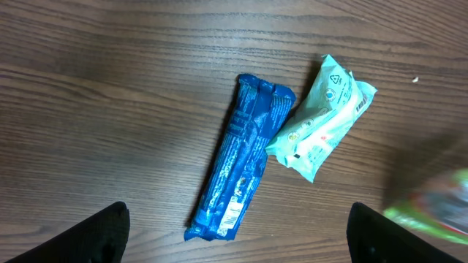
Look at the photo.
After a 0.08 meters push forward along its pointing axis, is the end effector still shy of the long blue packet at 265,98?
Yes

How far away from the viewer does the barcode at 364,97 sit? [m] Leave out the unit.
0.249

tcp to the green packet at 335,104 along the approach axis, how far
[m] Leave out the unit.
0.147

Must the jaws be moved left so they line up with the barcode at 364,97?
No

